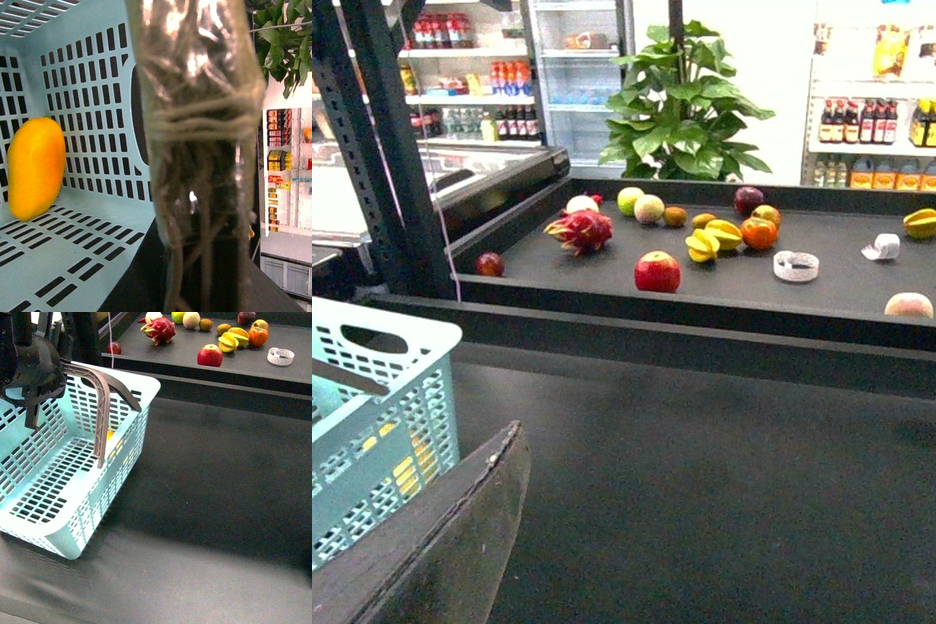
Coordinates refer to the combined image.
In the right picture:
Q1. How big is the sideways gap from the hand to the basket located at (349, 405), and which way in cm?
A1. That's 28.7 centimeters to the left.

Q2. Given the gripper's current pointing direction, how far ahead of the fingertips is the basket located at (349, 405) in cm?
A2. Close to 25.3 centimeters.

